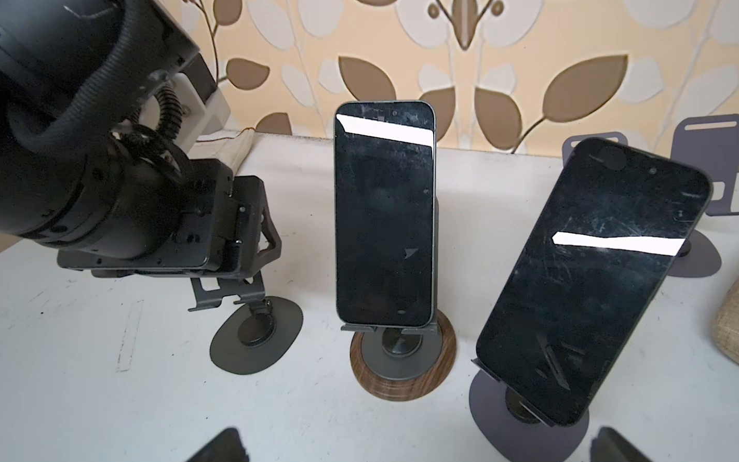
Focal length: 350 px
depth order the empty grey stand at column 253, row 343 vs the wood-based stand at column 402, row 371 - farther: the empty grey stand
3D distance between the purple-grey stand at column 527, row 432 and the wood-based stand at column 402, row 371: 10 cm
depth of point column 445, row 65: 52 cm
